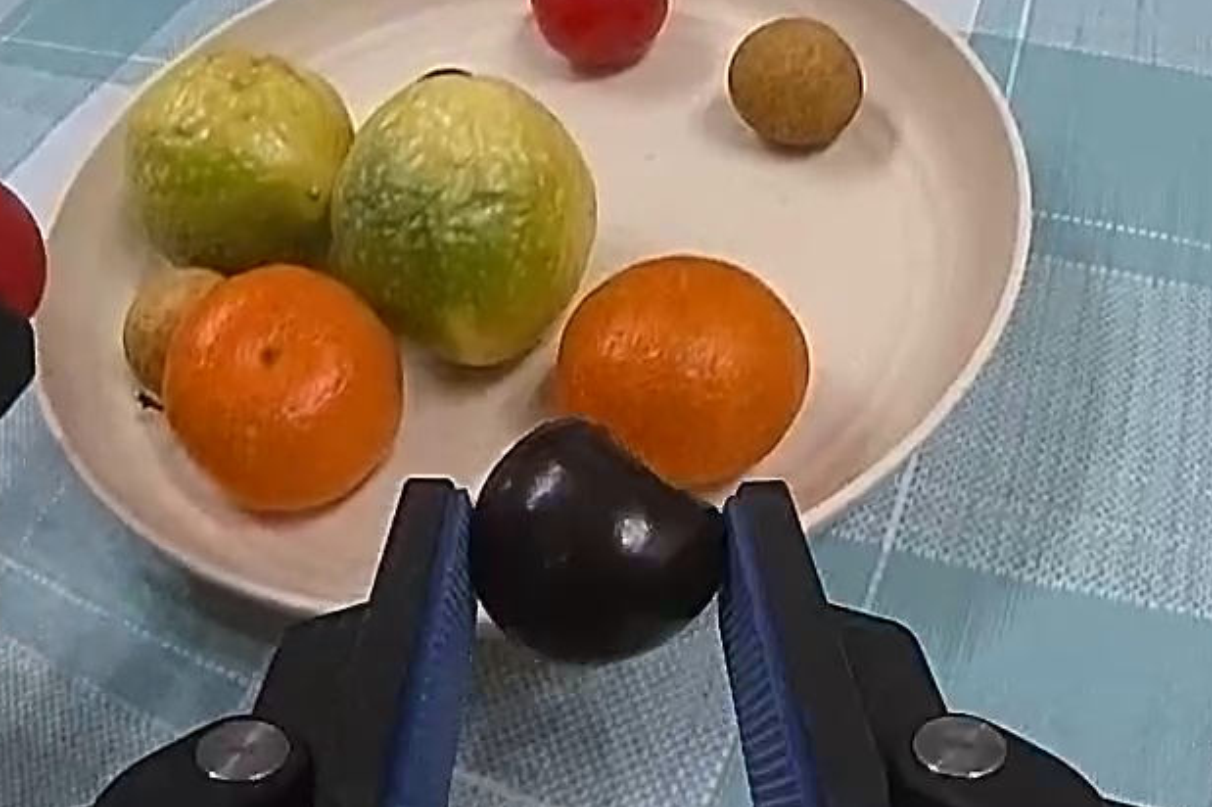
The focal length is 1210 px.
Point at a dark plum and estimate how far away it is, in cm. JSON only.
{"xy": [596, 561], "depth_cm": 11.9}
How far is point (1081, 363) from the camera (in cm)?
22.3
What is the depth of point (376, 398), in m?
0.206
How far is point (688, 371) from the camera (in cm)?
19.0
